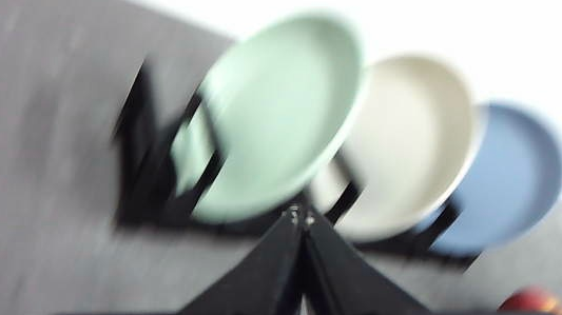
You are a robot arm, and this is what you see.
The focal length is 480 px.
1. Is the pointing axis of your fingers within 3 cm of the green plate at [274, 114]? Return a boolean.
False
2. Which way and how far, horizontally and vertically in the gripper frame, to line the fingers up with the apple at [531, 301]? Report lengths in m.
Right 0.212 m, down 0.238 m
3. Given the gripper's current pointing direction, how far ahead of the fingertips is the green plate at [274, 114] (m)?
0.275 m
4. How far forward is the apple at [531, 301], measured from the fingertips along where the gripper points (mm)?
245 mm
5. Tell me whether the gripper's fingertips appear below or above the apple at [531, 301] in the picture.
Above
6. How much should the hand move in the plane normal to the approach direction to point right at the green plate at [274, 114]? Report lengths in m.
Left 0.024 m, down 0.064 m
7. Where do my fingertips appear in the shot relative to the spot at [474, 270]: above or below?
Above
